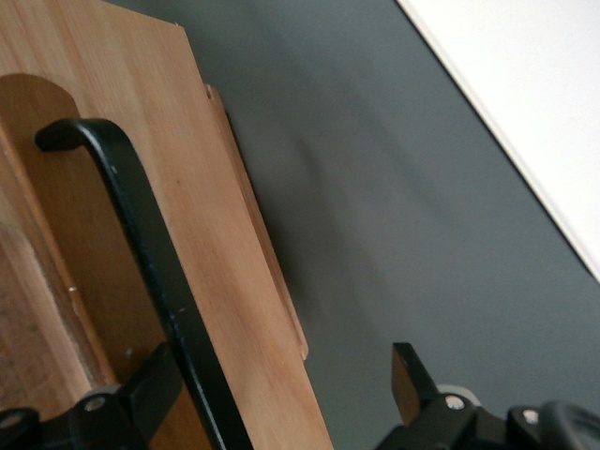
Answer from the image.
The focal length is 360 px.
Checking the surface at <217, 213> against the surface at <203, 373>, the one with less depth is the surface at <203, 373>.
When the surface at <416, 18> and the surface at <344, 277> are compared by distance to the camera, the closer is the surface at <416, 18>.
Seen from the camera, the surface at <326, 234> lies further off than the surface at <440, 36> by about 10cm.
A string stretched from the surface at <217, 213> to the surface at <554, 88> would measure 28cm.
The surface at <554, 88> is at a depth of 29cm.
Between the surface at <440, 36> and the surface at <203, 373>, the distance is 32cm.
